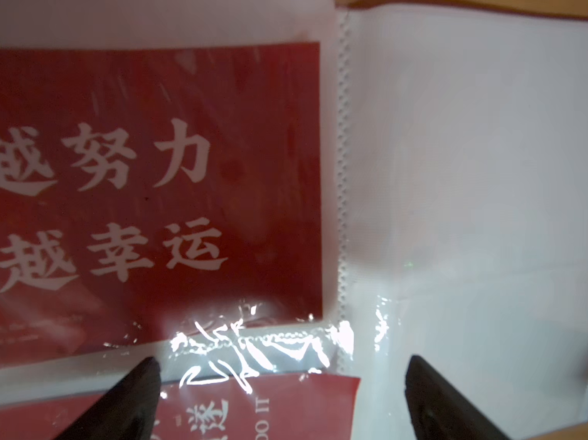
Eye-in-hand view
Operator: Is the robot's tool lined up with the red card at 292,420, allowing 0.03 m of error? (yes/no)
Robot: no
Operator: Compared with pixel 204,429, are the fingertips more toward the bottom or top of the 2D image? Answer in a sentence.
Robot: The fingertips are nearer the top of the 2D image than pixel 204,429.
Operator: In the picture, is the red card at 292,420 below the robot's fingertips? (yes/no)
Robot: Yes.
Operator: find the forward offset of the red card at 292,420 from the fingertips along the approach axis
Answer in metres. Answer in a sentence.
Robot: Moving straight along its axis, the tool tip reaches the level of the red card at 292,420 after 0.021 m.
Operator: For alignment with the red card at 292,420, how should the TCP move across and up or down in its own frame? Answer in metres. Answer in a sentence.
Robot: To line the gripper up with the red card at 292,420 in its own frame, it should move 0.007 m right and 0.068 m down.
